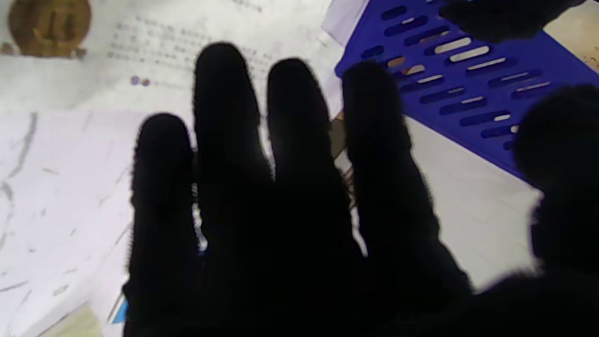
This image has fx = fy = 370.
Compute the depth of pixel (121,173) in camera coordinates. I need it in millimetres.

Around 217 mm.

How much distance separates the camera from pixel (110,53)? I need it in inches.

Around 6.0 in.

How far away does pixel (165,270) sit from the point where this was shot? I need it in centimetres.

Around 9.2 cm.

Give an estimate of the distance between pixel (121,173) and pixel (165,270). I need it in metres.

Around 0.146 m.

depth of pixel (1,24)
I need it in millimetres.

Around 107 mm.

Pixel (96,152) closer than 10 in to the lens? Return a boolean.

True

